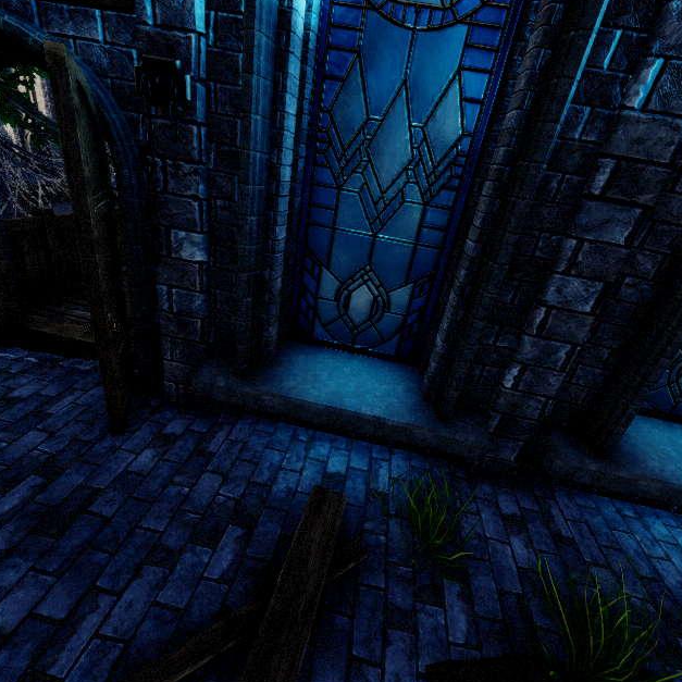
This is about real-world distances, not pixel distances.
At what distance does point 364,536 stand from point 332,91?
3259mm

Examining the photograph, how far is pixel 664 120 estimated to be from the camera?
1.99 meters

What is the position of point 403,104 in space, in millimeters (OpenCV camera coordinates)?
(453, -1720, 2536)

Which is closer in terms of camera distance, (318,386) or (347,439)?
(318,386)

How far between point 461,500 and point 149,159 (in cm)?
361

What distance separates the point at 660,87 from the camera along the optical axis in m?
1.93

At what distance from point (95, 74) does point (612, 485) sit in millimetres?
4926

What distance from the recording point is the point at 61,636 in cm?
177

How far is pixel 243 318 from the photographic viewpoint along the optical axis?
8.87 feet

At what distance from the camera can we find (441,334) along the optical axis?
2.81m

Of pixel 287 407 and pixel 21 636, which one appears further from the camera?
pixel 287 407

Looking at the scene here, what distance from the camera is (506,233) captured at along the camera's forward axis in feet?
7.17

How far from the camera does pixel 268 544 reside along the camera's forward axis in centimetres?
235

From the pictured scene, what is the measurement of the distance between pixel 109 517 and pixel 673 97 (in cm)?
429

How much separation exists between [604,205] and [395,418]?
79.7 inches

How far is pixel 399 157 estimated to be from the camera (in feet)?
8.79

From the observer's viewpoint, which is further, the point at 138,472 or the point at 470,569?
the point at 138,472

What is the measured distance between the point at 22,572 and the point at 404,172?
3.58 metres

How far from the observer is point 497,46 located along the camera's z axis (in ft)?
7.60

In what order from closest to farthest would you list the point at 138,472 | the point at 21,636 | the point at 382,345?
the point at 21,636 < the point at 138,472 < the point at 382,345

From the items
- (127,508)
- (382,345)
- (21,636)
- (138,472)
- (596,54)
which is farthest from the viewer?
(382,345)

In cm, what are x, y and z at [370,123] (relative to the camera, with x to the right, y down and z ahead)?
(22, -163, 261)

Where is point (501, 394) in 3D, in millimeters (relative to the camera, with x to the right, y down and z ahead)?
(1333, 443, 2872)
